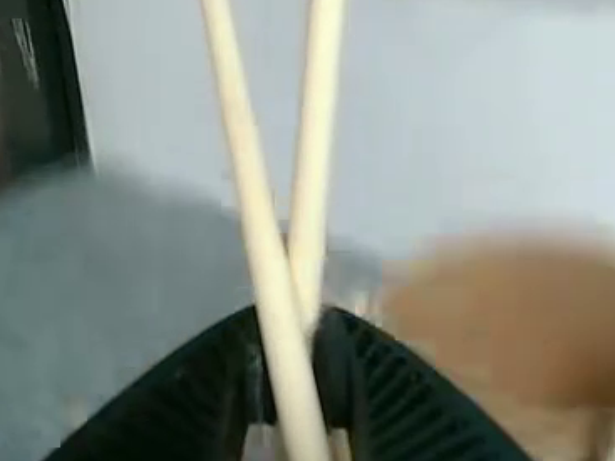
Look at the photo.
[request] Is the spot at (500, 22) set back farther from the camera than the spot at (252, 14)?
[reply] No.
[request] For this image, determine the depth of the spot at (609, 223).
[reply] Roughly 42.2 cm.
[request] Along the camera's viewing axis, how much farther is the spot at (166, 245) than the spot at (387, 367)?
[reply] Roughly 44.8 cm.
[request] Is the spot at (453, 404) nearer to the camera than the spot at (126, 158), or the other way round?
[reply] The spot at (453, 404).
